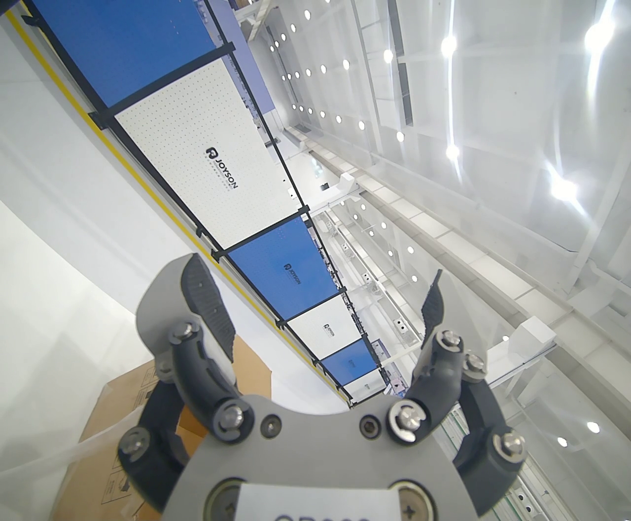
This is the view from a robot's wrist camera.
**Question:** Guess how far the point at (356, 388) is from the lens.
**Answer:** Roughly 5.75m.

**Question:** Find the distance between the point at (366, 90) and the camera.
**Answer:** Roughly 11.33m.

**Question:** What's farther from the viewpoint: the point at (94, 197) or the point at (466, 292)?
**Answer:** The point at (466, 292).

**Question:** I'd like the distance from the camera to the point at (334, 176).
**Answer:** Roughly 15.42m.

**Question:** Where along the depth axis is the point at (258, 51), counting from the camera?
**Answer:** Roughly 14.78m.

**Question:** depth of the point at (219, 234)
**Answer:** Roughly 2.51m.

